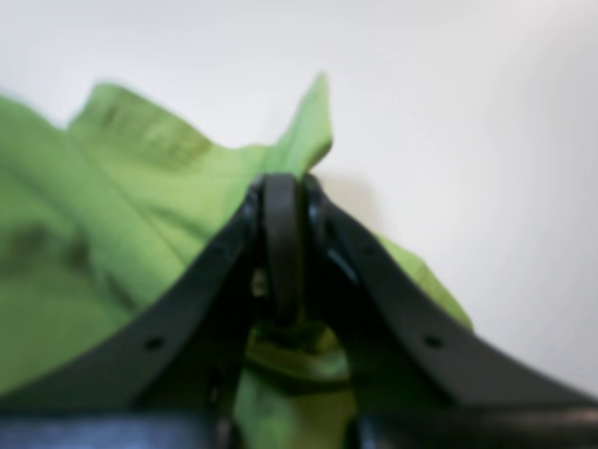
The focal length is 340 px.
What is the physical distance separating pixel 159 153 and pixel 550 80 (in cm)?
21.7

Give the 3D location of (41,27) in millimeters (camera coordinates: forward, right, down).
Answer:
(167, -128, -98)

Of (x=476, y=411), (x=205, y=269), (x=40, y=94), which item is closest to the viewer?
(x=476, y=411)

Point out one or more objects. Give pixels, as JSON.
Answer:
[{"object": "shirt", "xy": [22, 217]}]

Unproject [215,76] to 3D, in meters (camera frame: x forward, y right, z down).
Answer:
(0.170, -0.042, -0.074)

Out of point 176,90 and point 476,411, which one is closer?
point 476,411

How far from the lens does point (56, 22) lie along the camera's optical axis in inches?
6.65

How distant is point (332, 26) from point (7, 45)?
0.163 m

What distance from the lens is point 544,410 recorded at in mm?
39

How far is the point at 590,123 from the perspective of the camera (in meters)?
0.190

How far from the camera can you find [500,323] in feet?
0.500

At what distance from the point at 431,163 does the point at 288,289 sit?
11.5 cm

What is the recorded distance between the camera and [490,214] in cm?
16.7

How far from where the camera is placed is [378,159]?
0.168 meters

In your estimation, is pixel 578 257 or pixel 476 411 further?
pixel 578 257

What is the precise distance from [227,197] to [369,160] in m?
0.072

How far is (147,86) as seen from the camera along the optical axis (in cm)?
16.4

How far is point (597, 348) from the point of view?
0.155m
